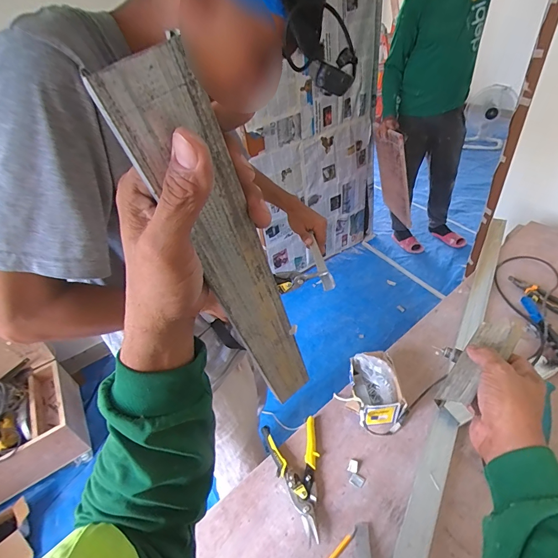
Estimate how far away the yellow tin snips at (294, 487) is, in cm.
73.2
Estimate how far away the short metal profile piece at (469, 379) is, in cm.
43.7
